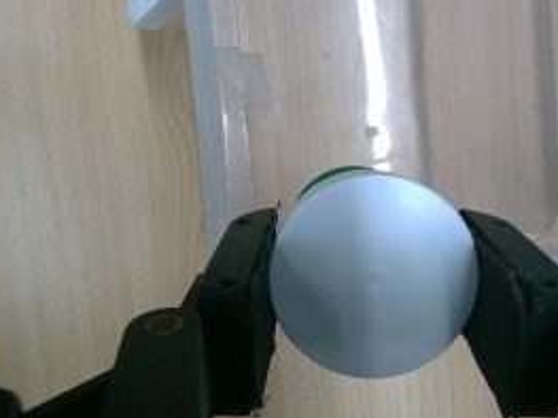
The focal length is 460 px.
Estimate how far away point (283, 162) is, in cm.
25.4
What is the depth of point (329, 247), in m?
0.09
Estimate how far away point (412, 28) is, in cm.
25.4
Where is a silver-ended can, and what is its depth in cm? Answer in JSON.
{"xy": [370, 287], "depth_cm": 8.7}
